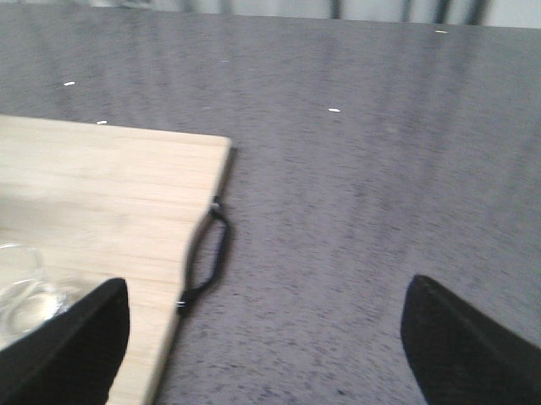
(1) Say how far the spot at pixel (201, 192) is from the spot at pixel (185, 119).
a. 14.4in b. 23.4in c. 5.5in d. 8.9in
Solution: c. 5.5in
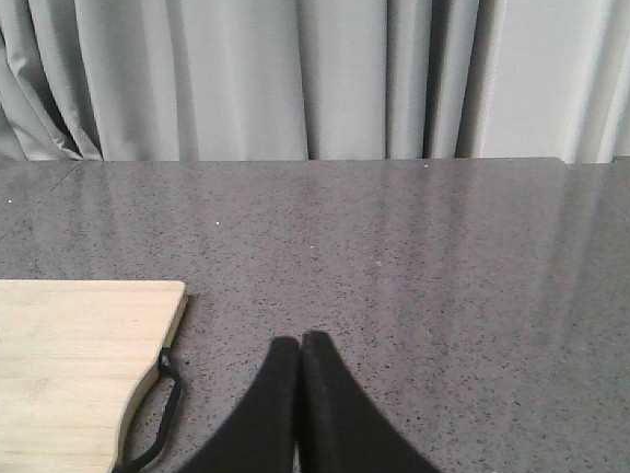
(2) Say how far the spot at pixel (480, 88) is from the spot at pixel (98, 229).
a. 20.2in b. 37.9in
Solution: a. 20.2in
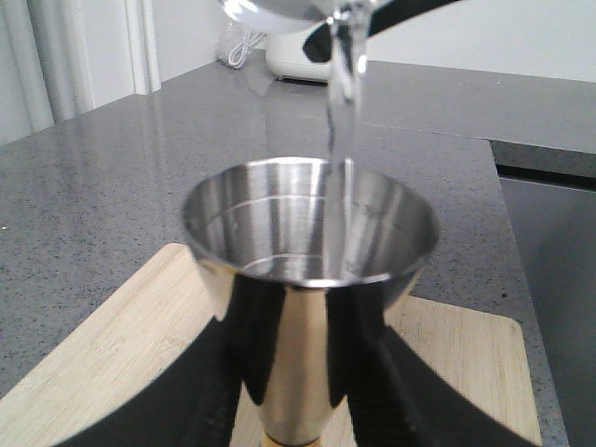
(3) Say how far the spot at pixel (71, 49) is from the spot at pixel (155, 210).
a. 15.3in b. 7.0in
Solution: a. 15.3in
